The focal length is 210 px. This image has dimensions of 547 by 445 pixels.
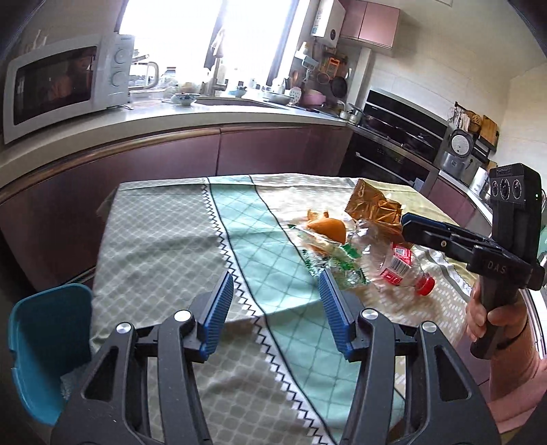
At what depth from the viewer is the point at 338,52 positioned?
1.721m

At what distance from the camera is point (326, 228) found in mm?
270

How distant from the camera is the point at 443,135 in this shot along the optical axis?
1.496 meters

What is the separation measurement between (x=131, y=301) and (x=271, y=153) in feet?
2.897

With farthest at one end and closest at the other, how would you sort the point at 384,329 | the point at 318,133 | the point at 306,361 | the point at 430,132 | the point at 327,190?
the point at 430,132
the point at 318,133
the point at 327,190
the point at 306,361
the point at 384,329

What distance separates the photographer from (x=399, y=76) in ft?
5.152

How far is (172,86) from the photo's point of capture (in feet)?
2.601

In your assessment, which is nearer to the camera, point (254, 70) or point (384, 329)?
point (384, 329)

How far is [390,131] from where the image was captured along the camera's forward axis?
5.217ft

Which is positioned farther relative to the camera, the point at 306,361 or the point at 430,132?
the point at 430,132

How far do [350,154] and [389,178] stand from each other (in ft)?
1.316

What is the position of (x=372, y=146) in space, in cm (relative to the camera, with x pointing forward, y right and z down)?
(162.6, 84.3, -65.1)

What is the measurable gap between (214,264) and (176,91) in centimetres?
102.0

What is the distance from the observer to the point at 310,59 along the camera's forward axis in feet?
4.863

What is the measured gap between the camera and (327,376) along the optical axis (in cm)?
14.6

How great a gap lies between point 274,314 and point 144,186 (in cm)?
29.0

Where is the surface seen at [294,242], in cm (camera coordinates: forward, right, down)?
(29.0, 2.5, 2.9)
